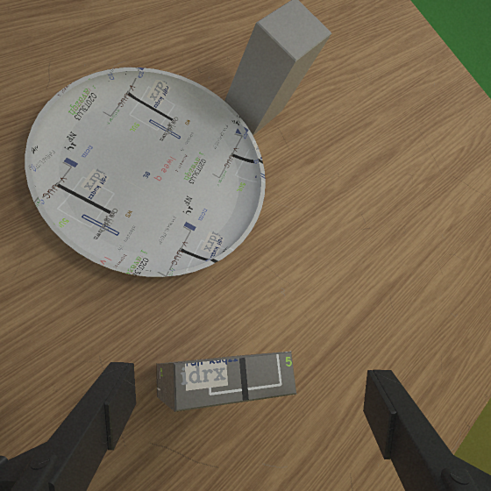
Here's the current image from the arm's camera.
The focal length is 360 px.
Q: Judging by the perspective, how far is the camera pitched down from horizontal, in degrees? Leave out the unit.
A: 64
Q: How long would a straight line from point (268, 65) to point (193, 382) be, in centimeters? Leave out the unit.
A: 21.7
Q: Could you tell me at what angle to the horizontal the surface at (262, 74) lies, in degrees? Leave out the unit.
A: 90
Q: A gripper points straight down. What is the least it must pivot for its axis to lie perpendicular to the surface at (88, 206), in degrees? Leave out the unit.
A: 0
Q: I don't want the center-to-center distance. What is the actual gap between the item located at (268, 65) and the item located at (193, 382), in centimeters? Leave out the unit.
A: 18.7
